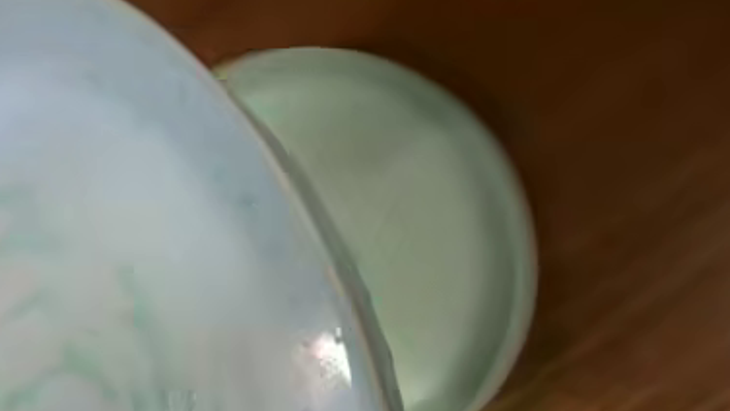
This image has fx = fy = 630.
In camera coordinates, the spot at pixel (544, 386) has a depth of 270 millimetres.
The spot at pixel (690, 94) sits 261 millimetres from the camera.
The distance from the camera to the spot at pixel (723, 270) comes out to 255 millimetres.
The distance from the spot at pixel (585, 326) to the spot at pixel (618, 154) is 77 millimetres.
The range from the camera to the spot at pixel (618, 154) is 267 millimetres.
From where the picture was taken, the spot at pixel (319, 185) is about 289 millimetres away.
